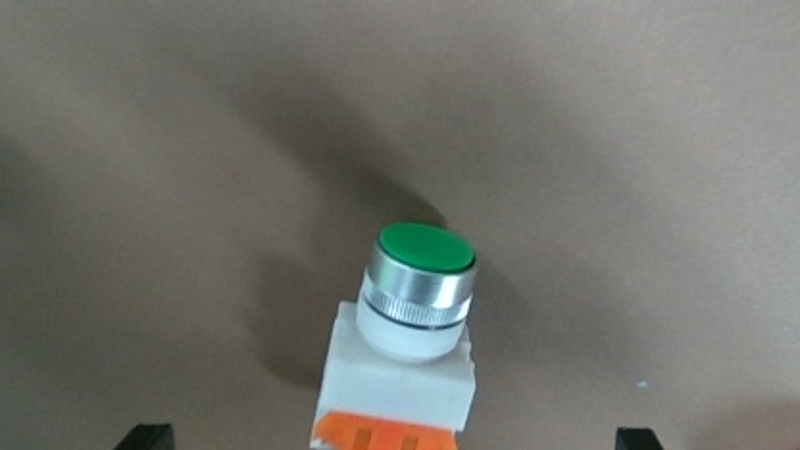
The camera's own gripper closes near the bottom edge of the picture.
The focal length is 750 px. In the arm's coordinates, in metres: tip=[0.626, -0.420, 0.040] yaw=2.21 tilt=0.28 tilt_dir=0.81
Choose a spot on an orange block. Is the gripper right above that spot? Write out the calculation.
Orange block: at (383, 449)
Where the gripper would land: (398, 384)
Offset right in the image ≈ -0.005 m
Offset up in the image ≈ -0.018 m
Image right, in the arm's axes = (cos(yaw), sin(yaw)) = (cos(2.21), sin(2.21)) = (-0.597, 0.803)
Image up, in the arm's axes = (-sin(yaw), cos(yaw)) = (-0.803, -0.597)
Move = offset right * image right + offset up * image up = -0.005 * (-0.597, 0.803) + (-0.018) * (-0.803, -0.597) = (0.017, 0.007) m
Target = tip + move = (0.626, -0.420) + (0.017, 0.007) = (0.643, -0.413) m
Length of the move = sqrt(0.017^2 + 0.007^2) = 0.018 m
Lined up (within 0.02 m)? 0.018 < 0.02, so yes
